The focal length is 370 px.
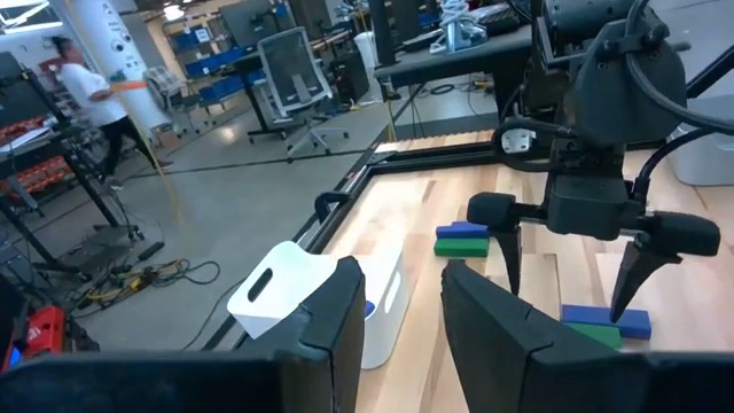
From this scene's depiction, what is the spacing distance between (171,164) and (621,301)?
5490 mm

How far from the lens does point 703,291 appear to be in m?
0.377

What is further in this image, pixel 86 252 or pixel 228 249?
pixel 86 252

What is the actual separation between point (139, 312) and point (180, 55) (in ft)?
14.393

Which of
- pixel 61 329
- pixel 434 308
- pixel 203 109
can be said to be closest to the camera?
pixel 434 308

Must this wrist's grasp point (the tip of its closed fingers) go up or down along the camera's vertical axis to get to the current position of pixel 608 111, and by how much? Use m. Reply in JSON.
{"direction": "up", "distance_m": 0.081}

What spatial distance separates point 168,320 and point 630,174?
223.0cm

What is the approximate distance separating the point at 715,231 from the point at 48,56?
550.6 cm

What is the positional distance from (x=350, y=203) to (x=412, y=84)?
0.563 meters

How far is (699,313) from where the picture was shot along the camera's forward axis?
359 mm

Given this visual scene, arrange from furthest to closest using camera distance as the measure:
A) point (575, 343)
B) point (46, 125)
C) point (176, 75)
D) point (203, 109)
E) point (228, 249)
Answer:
1. point (203, 109)
2. point (176, 75)
3. point (46, 125)
4. point (228, 249)
5. point (575, 343)

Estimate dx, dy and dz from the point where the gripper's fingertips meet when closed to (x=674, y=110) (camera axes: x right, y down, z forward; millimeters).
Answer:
(165, -76, 102)

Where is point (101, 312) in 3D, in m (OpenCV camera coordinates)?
(-1.691, 0.646, 2.312)

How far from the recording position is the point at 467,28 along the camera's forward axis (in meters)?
1.040

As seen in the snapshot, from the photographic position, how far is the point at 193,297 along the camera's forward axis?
217.4 centimetres

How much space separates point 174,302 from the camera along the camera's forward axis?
219.2 cm

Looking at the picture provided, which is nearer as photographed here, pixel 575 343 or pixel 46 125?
pixel 575 343

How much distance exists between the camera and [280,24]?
3784mm

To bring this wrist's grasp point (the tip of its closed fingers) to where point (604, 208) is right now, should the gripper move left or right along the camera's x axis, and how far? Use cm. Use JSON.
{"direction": "right", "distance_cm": 15.4}

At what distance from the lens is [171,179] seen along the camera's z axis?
4.324 meters

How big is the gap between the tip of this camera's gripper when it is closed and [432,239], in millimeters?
482

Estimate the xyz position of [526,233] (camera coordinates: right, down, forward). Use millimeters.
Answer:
(225, 34, 531)

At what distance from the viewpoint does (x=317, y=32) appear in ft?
16.013

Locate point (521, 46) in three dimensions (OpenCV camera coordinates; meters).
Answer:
(0.394, -0.427, 0.963)

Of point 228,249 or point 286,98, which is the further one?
point 286,98

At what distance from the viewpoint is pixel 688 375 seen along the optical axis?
0.035 meters

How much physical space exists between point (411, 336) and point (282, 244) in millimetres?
218
